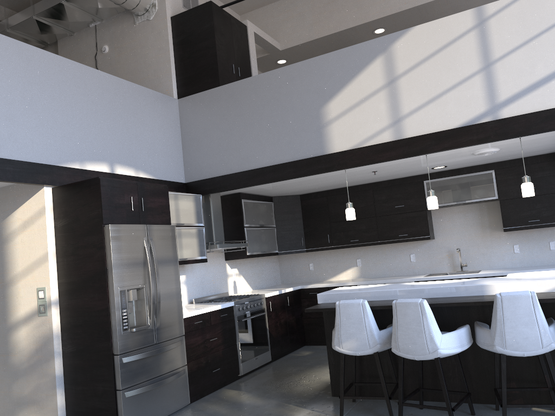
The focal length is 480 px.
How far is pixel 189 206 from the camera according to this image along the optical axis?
5570 millimetres

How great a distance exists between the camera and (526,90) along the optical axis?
4319mm

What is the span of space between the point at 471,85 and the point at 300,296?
3.85 metres

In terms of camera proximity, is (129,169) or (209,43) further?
(209,43)

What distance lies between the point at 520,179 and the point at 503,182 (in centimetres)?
19

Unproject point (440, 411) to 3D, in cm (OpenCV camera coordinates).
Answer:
(130, 156, 382)

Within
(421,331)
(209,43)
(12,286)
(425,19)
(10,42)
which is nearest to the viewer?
(421,331)

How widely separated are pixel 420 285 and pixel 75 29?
6.00 m

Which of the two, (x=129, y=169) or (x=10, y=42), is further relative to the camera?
(x=129, y=169)

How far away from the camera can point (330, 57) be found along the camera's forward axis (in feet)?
17.1

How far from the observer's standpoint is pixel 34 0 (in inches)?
276

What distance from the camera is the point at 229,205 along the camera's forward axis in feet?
21.9

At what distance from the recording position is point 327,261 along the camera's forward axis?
7661mm

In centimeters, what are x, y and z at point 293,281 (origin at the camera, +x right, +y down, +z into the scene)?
(26, 109, 794)

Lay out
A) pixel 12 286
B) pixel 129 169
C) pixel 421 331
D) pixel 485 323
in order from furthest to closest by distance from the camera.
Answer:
pixel 129 169, pixel 12 286, pixel 485 323, pixel 421 331

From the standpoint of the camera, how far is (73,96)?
474cm

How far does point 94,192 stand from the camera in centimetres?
414

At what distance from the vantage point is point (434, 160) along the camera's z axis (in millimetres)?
5611

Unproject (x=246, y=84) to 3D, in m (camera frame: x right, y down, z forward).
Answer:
(-0.36, -1.56, 5.72)

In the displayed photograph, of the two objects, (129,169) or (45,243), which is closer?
(45,243)

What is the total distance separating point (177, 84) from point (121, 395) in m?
3.96

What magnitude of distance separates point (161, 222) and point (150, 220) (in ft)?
0.50

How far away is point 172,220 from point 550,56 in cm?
399
